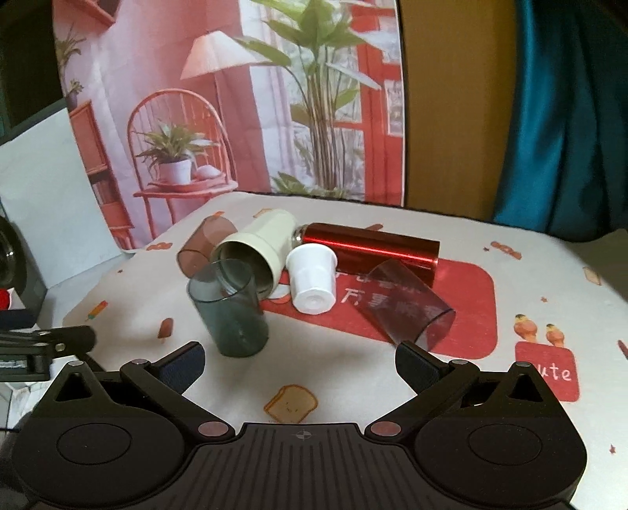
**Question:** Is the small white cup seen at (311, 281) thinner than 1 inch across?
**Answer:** No

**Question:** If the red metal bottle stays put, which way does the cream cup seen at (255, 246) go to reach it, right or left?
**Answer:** Right

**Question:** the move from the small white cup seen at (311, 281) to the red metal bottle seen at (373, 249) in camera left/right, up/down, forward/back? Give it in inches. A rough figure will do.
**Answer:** 3 inches to the right; 2 inches up; 1 inch forward

